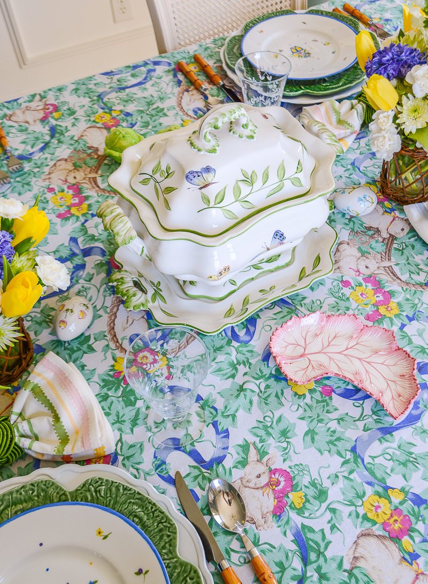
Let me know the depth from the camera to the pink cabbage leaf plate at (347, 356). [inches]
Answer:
That's 35.0 in.
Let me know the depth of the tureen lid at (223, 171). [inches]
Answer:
That's 32.9 in.
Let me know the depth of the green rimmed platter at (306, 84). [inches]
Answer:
That's 47.4 in.
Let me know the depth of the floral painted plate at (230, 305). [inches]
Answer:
That's 36.8 in.
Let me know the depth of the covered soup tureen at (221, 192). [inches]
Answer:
That's 33.0 in.
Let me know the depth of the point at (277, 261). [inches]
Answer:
That's 38.3 in.
